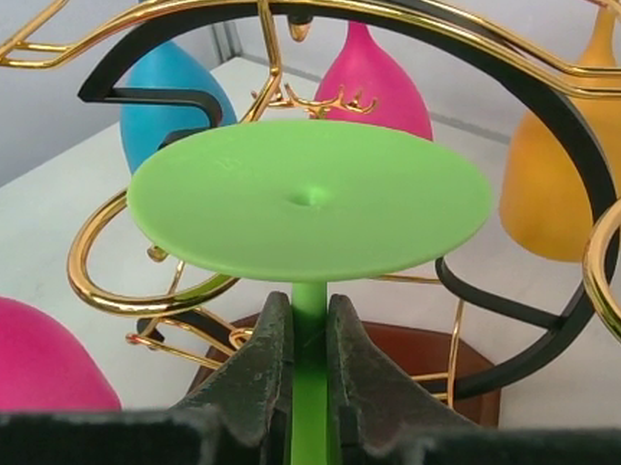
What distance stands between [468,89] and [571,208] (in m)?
0.366

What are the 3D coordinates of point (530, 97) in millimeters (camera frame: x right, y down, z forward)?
(79, -48, 200)

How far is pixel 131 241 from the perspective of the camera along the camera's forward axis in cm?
56.3

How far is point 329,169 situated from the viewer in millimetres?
127

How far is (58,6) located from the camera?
27.4 cm

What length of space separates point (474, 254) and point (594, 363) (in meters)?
0.133

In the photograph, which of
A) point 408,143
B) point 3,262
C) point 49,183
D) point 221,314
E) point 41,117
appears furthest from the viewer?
point 41,117

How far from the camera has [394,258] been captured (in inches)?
3.81

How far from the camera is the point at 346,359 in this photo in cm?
9.9

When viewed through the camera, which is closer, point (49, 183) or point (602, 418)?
point (602, 418)

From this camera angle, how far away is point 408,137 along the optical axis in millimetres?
141

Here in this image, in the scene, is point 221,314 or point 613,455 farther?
point 221,314

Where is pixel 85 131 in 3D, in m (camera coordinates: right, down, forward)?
(-0.312, -0.140, 0.786)

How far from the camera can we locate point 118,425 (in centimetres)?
3.4

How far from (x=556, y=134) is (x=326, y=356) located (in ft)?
0.455

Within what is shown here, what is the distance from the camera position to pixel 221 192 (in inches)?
4.60

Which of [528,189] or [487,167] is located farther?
[487,167]

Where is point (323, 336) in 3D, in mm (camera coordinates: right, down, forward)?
(3, 23, 124)

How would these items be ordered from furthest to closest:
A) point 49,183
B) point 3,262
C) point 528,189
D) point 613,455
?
point 49,183 → point 3,262 → point 528,189 → point 613,455

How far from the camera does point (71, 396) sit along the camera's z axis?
237 mm

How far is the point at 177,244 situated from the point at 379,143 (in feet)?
0.199

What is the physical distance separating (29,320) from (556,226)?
27.5 centimetres
